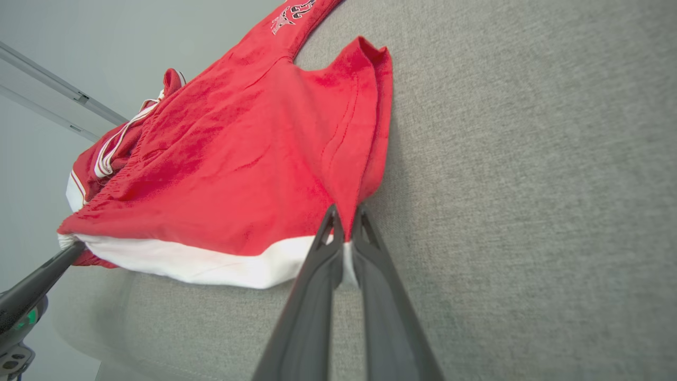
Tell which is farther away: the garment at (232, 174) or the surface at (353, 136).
garment at (232, 174)
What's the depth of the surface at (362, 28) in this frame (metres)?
0.185
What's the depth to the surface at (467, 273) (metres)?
0.093
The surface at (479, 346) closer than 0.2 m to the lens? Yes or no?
Yes
